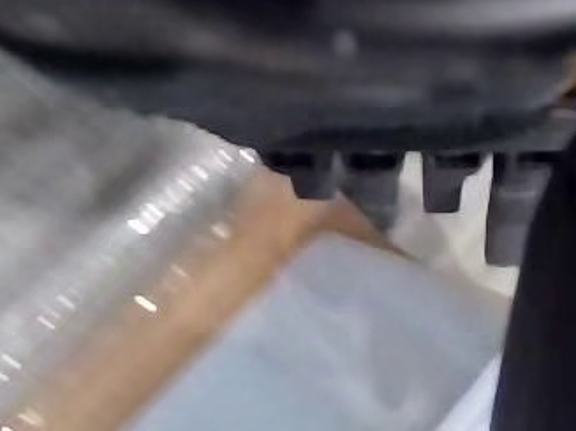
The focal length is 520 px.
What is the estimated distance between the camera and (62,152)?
64.4cm

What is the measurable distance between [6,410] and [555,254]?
2.604 ft

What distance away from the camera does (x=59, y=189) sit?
656 mm

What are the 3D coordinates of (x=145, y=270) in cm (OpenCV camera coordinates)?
(-17.3, 6.9, 72.6)

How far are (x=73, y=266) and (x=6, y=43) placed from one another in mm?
671

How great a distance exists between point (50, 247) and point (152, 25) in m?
0.669

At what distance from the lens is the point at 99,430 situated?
68.0 cm

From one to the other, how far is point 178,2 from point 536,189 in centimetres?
7.5

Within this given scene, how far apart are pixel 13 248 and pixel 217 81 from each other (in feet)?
2.187

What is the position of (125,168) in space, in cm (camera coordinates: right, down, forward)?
(-18.0, -5.5, 67.2)

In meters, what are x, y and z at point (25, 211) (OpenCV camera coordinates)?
(-0.274, -0.003, 0.652)

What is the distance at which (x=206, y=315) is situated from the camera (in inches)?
26.25

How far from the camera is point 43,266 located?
26.70 inches

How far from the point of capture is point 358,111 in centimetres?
6.1

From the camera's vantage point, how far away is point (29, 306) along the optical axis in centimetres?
69.0

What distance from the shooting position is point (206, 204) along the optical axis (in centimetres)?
72.7

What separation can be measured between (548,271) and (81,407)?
2.539 feet

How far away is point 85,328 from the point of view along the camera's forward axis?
72.4 centimetres
